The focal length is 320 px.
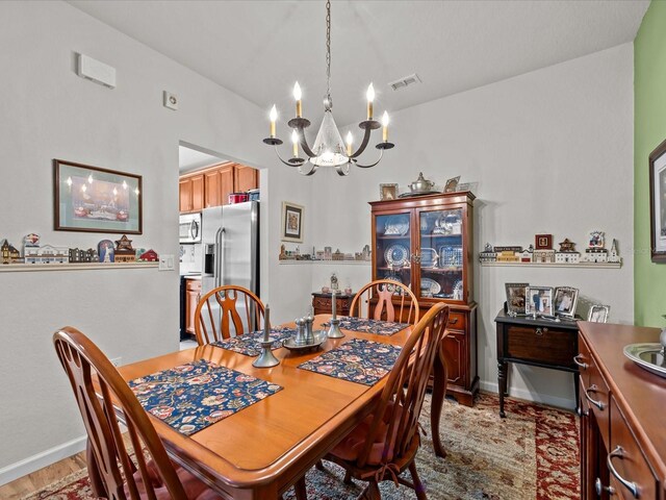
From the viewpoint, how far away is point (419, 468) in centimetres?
176

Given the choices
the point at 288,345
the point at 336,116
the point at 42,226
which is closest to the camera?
the point at 288,345

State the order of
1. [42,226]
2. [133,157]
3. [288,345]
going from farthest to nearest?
1. [133,157]
2. [42,226]
3. [288,345]

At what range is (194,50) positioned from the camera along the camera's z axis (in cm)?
234

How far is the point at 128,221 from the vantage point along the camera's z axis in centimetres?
219

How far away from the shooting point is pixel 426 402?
2.52 m

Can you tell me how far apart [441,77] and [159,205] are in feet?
8.32

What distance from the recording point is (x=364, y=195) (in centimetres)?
350

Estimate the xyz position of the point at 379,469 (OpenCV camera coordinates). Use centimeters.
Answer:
(16, 77, 110)

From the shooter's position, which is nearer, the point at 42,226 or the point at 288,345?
the point at 288,345

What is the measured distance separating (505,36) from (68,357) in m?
2.94

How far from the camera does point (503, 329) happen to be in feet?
7.65

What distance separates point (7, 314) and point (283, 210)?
88.6 inches

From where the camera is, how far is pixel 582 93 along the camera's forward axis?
2.45 m

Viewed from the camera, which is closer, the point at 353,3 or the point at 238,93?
the point at 353,3

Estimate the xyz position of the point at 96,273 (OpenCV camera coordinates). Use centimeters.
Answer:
(-152, 15, 203)

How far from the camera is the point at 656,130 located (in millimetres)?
1783

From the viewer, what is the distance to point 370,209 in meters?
3.28

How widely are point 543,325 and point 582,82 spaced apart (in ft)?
6.22

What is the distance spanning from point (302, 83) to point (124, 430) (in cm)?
292

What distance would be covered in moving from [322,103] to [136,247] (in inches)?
83.8

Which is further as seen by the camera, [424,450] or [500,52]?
[500,52]

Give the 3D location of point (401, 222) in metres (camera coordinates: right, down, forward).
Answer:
(0.64, -0.26, 2.98)
